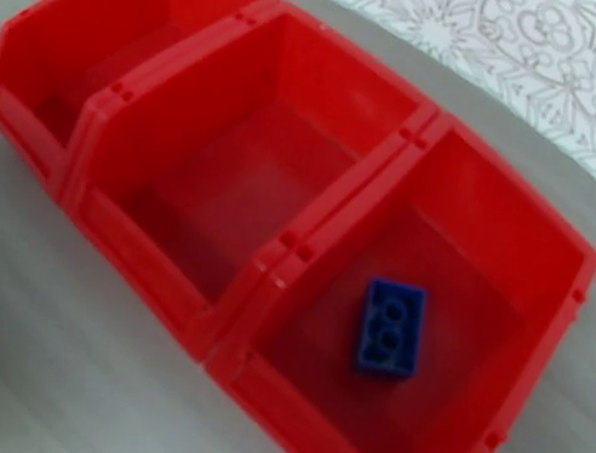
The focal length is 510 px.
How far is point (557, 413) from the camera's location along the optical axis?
271 mm

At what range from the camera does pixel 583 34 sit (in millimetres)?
318

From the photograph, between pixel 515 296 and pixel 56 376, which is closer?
pixel 56 376

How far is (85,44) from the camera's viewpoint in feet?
1.083

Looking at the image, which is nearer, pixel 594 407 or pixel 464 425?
pixel 464 425

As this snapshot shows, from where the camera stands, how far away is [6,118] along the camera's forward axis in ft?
0.932

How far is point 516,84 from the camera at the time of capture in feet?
1.293

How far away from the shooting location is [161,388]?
252mm

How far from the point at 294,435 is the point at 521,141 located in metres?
0.293

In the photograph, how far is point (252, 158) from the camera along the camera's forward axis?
0.327m

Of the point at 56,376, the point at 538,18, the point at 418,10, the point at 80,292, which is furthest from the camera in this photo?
the point at 418,10

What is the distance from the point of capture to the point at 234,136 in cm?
33.3

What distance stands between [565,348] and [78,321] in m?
0.306

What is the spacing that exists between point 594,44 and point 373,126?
0.205 meters

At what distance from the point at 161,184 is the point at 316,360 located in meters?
0.142

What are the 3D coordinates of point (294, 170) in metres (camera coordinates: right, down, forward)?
(-0.002, -0.036, 0.326)

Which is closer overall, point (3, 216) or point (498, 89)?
point (3, 216)

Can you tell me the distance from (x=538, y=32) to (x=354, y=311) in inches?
10.65

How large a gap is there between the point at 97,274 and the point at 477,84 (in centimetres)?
35.1

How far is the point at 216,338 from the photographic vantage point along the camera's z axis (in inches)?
8.80

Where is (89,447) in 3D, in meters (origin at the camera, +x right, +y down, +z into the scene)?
(-0.107, 0.115, 0.230)

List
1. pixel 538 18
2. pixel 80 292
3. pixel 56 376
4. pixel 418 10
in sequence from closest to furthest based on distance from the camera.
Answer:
pixel 56 376 < pixel 80 292 < pixel 538 18 < pixel 418 10

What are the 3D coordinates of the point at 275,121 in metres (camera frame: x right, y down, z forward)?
(-0.015, -0.072, 0.344)
